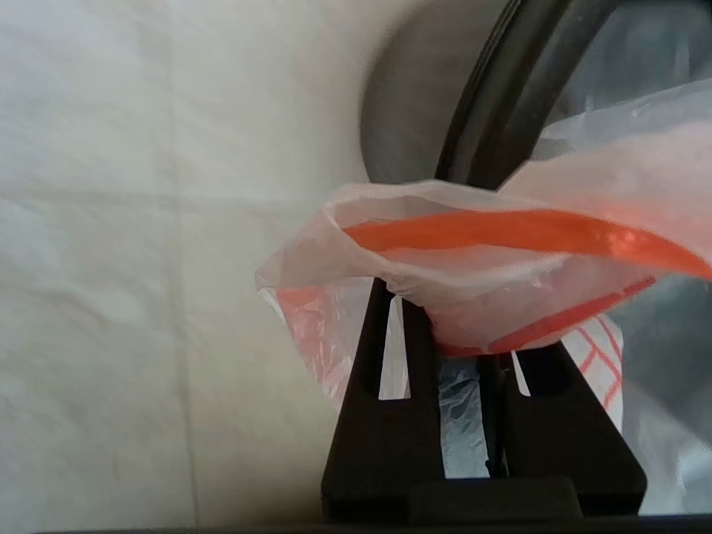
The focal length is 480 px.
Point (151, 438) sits 46.2 centimetres from the camera.
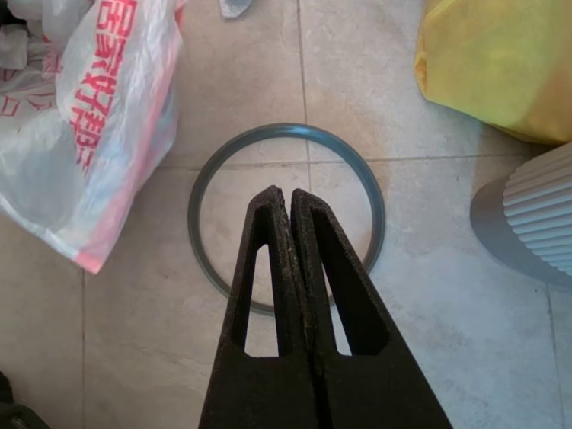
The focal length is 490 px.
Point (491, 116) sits 60.4 centimetres from the camera.
